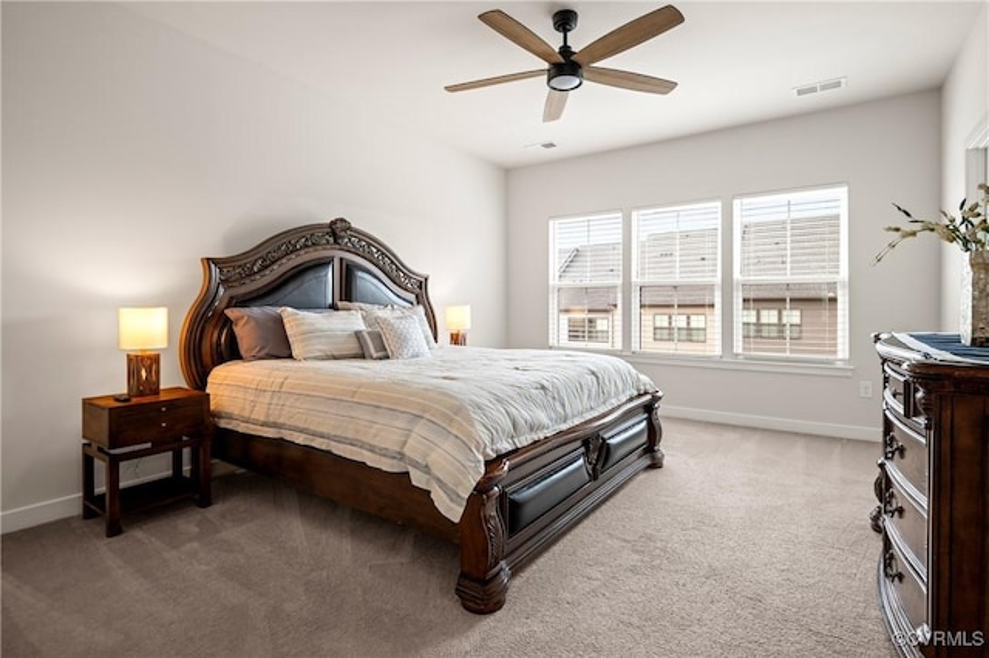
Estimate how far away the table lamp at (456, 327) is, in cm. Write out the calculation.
Edges: (458, 305), (458, 345)
True span: about 41.1 cm
Span in the image = 345 - 305 = 40 px
Focal length: about 510 px
Depth = focal length * true span / span in the image = 510 * 41.1 / 40 = 524.0 cm
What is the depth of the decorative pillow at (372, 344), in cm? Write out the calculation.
Edges: (366, 329), (377, 360)
True span: about 23.2 cm
Span in the image = sqrt((377 - 366)^2 + (360 - 329)^2) = 33 px
Depth = focal length * true span / span in the image = 510 * 23.2 / 33 = 358.5 cm
